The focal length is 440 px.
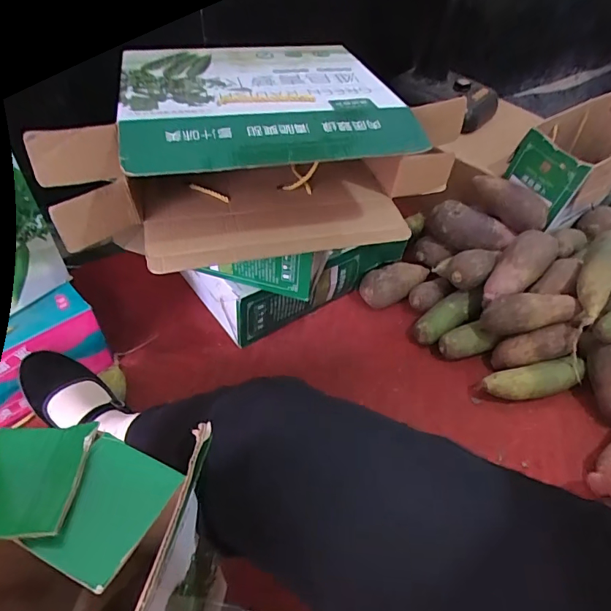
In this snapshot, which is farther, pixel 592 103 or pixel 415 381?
pixel 592 103

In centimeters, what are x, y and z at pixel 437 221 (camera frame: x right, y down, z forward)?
(26.5, -17.0, 89.4)

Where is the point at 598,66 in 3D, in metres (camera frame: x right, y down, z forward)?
(1.225, -0.999, 1.856)

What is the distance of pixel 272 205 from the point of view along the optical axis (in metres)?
0.617

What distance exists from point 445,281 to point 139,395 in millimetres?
591

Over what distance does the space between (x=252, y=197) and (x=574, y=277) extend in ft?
1.874

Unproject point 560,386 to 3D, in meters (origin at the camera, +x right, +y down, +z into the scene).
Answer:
(0.423, 0.134, 0.739)

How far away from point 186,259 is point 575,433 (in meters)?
0.671

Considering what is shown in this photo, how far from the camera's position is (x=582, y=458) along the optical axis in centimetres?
70.1

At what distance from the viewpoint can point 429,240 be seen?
941mm

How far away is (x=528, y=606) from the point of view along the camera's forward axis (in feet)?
0.818

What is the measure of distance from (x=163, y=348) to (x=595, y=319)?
28.40 inches

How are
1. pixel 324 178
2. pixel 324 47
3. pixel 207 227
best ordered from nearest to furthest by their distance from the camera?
pixel 207 227 → pixel 324 178 → pixel 324 47

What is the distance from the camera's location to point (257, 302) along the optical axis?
0.738 m

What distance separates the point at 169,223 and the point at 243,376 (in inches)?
11.81

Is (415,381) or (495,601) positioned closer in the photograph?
(495,601)

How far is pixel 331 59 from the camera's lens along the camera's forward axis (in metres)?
0.697

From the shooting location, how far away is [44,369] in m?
0.609

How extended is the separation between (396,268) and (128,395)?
0.538 meters

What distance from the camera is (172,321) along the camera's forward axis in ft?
2.757

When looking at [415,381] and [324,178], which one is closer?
[324,178]

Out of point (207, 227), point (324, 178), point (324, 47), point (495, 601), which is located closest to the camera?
point (495, 601)

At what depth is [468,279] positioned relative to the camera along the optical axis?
81.7 cm
